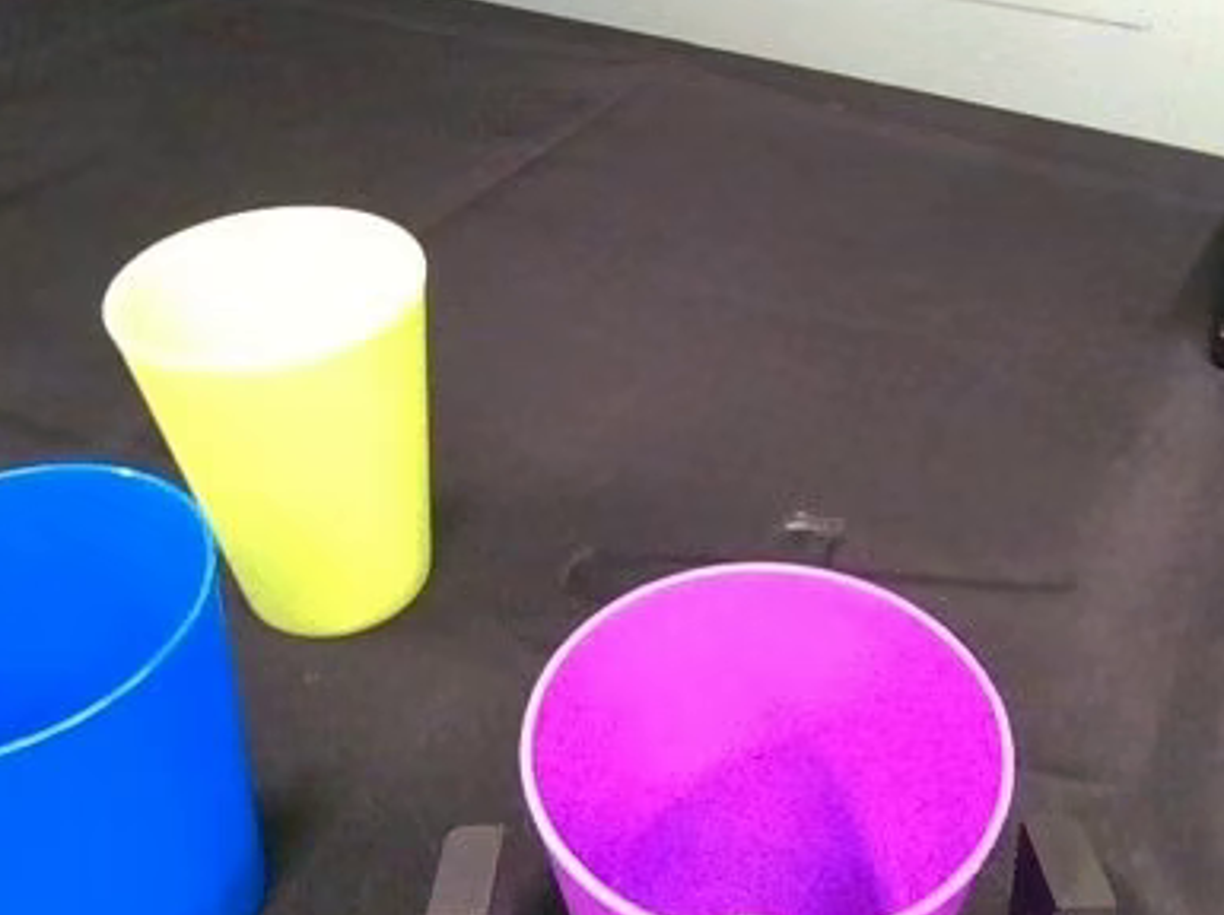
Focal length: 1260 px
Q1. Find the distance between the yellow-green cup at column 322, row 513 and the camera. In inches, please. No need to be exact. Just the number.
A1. 10

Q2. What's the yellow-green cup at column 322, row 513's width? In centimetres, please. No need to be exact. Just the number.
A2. 5

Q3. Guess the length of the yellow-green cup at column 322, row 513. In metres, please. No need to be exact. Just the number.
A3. 0.09

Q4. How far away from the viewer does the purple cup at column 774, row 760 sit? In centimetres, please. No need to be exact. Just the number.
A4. 21

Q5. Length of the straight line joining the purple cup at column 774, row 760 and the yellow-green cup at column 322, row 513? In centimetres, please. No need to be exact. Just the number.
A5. 11

